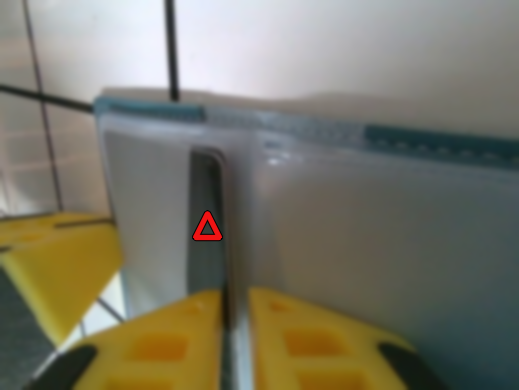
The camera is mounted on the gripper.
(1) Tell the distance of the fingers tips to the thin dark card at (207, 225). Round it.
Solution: Something like 2 cm.
